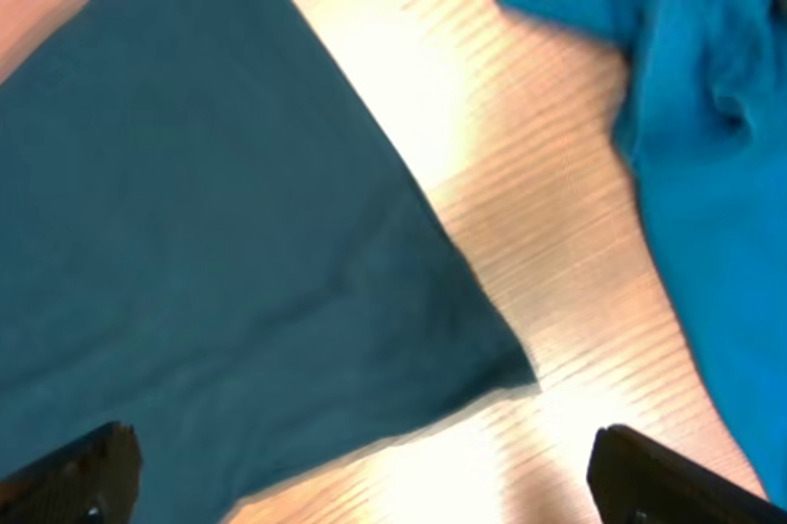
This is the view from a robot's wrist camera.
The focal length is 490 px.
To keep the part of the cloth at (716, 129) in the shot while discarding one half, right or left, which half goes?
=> left
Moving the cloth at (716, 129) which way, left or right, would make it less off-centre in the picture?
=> left
